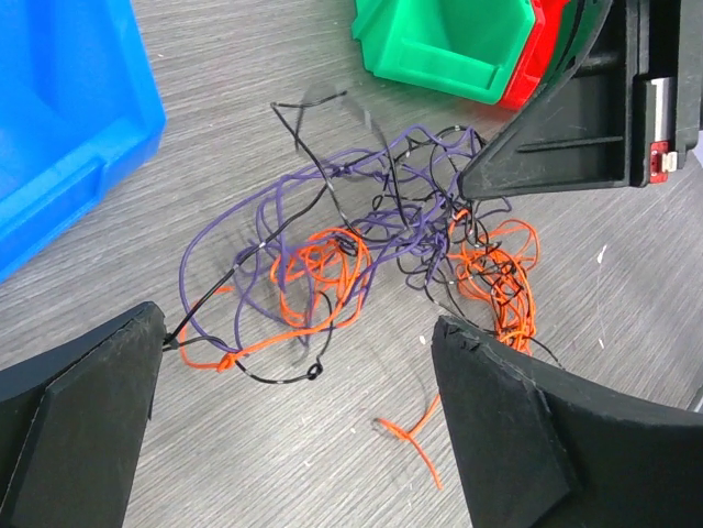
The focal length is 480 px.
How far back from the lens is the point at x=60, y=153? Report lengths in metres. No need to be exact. 0.24 m.
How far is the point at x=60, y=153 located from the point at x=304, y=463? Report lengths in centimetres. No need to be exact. 22 cm.
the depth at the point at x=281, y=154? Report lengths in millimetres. 318 mm.
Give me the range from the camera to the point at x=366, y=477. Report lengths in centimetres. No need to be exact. 27 cm.
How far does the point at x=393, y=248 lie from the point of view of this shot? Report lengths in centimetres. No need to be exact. 34 cm.
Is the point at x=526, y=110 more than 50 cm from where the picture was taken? Nope.
